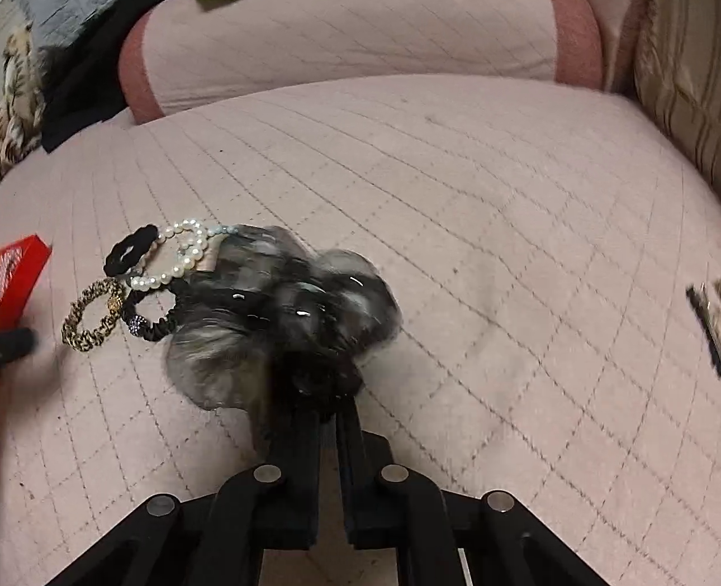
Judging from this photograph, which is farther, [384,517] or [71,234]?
[71,234]

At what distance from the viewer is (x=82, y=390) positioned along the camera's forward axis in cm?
16.4

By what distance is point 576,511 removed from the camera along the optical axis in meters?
0.106

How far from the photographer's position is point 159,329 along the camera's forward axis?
0.184 meters

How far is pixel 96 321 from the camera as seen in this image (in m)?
0.197

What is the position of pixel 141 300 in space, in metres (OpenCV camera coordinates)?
(-0.151, 0.003, 0.204)

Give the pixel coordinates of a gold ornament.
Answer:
(720, 327)

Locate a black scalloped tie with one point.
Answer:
(129,249)

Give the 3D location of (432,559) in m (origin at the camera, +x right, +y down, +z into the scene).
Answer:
(0.015, 0.047, 0.047)

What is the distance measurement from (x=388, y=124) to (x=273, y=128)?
116mm

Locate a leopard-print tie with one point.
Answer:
[93, 315]

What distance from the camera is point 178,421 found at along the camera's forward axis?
152 mm

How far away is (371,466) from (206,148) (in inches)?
13.60

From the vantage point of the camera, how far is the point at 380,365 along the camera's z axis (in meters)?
0.161

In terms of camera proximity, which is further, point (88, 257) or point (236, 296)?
point (88, 257)

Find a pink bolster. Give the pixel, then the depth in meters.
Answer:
(356, 37), 0.371 meters

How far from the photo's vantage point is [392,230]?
0.692 feet

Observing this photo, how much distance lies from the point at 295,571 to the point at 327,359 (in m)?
0.098

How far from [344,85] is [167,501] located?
43.5cm

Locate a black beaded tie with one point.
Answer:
(155, 322)

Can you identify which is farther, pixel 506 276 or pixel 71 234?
pixel 71 234

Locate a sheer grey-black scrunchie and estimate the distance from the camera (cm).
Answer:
(284, 311), 10.3 cm

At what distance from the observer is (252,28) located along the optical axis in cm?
36.1
